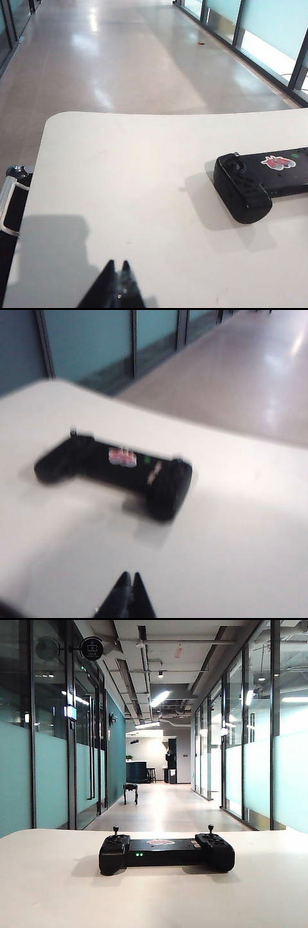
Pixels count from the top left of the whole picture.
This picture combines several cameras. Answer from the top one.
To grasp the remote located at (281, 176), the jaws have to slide right.
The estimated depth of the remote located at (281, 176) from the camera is 0.417 m.
